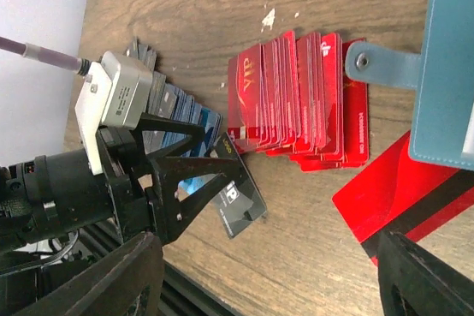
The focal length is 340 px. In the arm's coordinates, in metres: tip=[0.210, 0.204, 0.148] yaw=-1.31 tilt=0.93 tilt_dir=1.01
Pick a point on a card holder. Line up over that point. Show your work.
Card holder: at (446, 72)
Going straight down, the gripper lands at: (425, 224)
Error right in the picture ≈ 0.021 m
Error up in the picture ≈ 0.083 m
Picture right, in the arm's axes = (cos(yaw), sin(yaw)) = (cos(-1.31), sin(-1.31)) = (0.258, -0.966)
Picture up, in the arm's axes = (-sin(yaw), cos(yaw)) = (0.966, 0.258)
Move = error right × picture right + error up × picture up = 0.021 × (0.258, -0.966) + 0.083 × (0.966, 0.258) = (0.086, 0.001) m
Goal = tip + move = (0.210, 0.204) + (0.086, 0.001) = (0.296, 0.205) m
Distance to move = √(0.086² + 0.001²) = 0.086 m
Lined up before moving (within 0.02 m)? 0.086 ≥ 0.02, so no
